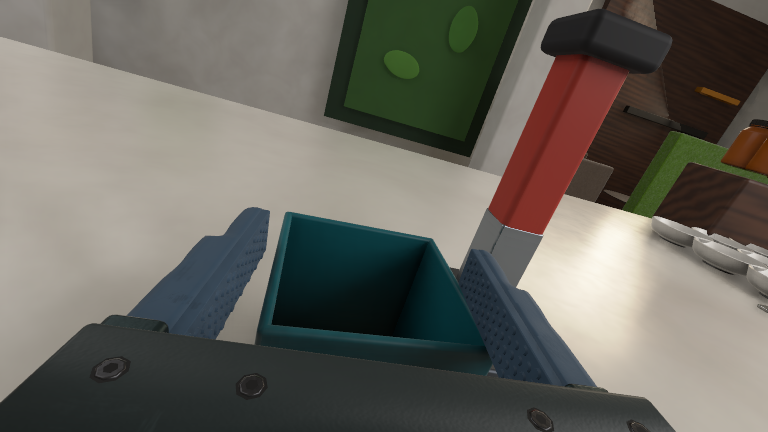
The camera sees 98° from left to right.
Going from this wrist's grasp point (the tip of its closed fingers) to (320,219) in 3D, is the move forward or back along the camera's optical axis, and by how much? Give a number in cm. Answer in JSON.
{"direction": "forward", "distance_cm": 3.0}

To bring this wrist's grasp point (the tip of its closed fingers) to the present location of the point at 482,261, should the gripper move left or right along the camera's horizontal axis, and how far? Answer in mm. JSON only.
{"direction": "right", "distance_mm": 49}

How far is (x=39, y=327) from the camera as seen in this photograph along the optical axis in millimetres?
182

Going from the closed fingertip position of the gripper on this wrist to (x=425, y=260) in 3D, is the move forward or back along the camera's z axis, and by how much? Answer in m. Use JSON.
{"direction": "forward", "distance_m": 0.047}

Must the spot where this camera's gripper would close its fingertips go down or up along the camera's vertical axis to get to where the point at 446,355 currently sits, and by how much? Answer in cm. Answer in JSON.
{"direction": "down", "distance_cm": 3.6}

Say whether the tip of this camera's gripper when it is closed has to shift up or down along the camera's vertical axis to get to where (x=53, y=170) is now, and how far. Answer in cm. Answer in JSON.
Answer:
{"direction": "up", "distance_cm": 5.9}

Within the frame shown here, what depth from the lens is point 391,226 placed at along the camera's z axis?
43.9cm

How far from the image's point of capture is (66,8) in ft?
6.70

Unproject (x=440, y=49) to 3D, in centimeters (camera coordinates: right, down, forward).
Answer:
(52.4, -154.4, 310.0)

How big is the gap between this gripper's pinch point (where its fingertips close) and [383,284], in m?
0.06

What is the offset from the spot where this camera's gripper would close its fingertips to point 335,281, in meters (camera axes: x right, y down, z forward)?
(-0.023, 0.024, 0.049)

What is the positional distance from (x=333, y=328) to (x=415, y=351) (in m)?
0.11

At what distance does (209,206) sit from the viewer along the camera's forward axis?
351 mm

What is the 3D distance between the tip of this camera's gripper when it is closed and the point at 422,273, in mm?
59

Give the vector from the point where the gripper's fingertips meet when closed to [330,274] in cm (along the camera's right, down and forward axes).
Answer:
(-2.5, 2.0, 4.6)

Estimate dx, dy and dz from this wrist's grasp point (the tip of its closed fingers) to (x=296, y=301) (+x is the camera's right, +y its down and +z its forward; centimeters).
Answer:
(-4.7, 3.7, 5.1)

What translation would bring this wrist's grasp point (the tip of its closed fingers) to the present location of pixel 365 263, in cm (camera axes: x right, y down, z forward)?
(-0.5, 1.3, 4.7)

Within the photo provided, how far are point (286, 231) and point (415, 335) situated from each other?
0.10m

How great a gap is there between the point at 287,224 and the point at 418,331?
0.09 metres

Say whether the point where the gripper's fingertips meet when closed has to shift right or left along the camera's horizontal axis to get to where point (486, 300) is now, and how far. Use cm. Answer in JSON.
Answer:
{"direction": "right", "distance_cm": 4.6}
